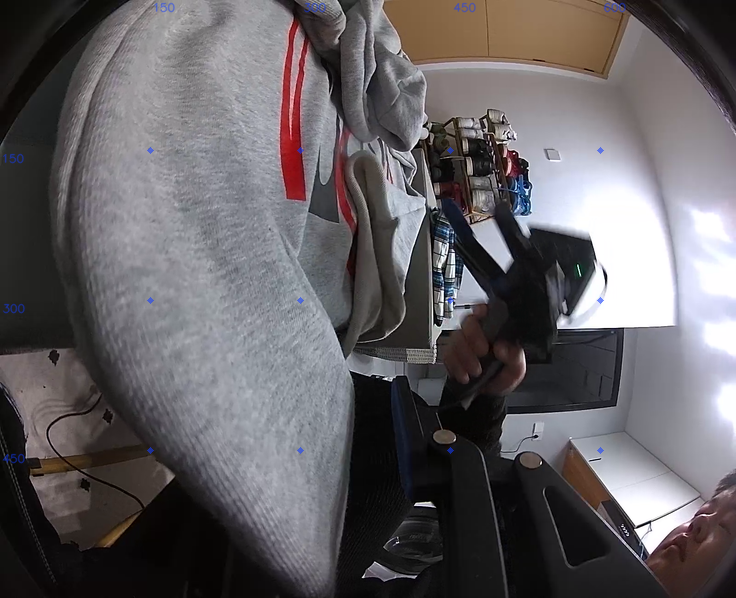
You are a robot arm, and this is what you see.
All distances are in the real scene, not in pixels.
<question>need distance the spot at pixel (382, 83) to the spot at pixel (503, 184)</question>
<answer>4.2 feet</answer>
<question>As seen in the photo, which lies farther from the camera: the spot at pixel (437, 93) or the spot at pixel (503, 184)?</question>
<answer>the spot at pixel (437, 93)</answer>
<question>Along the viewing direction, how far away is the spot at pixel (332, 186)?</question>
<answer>0.9 feet</answer>
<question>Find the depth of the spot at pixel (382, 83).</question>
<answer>0.8 feet</answer>
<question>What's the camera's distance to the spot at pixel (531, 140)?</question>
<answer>4.5 feet</answer>
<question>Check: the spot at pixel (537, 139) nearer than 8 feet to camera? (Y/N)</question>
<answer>Y</answer>
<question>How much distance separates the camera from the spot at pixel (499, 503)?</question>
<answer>0.2 feet</answer>
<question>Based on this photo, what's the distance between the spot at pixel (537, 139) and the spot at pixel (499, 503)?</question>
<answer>6.8 feet</answer>
